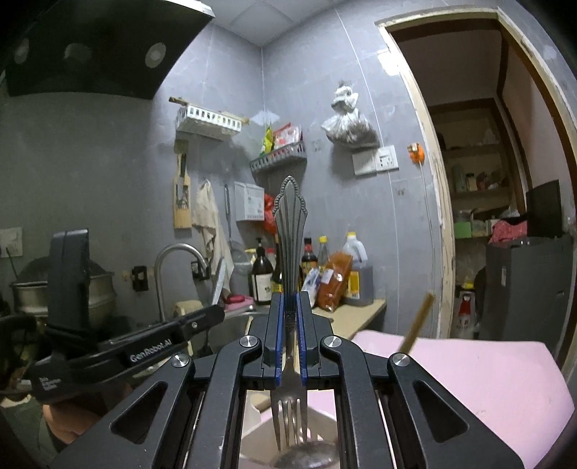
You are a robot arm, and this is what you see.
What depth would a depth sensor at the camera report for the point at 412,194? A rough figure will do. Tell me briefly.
65 centimetres.
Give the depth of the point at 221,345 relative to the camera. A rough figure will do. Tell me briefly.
Roughly 67 centimetres.
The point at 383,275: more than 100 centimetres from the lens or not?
no
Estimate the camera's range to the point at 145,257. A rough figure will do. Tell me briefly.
62 centimetres.
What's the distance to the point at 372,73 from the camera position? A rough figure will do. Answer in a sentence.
That's 67 centimetres.
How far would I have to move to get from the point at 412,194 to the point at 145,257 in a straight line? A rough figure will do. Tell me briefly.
About 91 centimetres apart.
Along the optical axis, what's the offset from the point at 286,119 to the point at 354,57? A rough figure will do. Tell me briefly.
Approximately -28 centimetres.
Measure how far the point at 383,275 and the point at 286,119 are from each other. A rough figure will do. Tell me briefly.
Straight line: 84 centimetres.
